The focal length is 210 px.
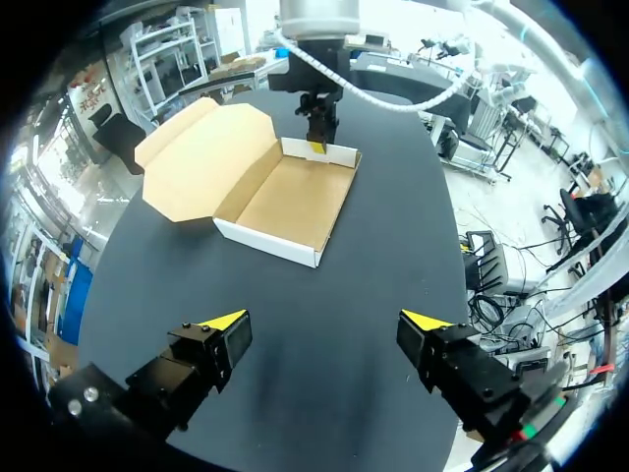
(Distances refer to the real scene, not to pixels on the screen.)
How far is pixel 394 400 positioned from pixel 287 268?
20.5cm

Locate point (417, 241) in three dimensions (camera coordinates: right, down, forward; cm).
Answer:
(13.1, -0.2, 27.0)

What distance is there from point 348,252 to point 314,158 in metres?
0.192

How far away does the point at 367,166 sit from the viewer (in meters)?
0.350

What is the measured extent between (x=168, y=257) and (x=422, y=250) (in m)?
0.382

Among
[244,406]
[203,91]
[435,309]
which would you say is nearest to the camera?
[244,406]

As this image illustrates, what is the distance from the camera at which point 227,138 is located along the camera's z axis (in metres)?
0.254

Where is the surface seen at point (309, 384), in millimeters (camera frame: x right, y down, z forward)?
(-16, 151, 183)

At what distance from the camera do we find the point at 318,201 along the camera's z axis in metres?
0.308

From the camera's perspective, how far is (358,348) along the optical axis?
0.666ft

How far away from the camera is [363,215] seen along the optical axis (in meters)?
0.293

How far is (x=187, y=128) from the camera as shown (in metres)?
0.209

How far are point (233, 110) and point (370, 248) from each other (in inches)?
12.07

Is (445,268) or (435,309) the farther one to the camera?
(445,268)

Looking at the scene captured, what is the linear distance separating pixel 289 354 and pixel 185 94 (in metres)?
1.904

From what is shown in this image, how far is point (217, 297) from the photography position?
233mm

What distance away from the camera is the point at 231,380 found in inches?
7.15

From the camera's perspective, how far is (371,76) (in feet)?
2.738

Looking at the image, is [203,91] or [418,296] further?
[203,91]

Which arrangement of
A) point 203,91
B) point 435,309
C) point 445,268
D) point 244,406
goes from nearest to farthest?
1. point 244,406
2. point 435,309
3. point 445,268
4. point 203,91

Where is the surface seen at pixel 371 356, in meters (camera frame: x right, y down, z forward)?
(0.053, 0.124, 0.198)

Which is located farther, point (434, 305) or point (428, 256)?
point (428, 256)

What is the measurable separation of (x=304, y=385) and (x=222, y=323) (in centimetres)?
14.9
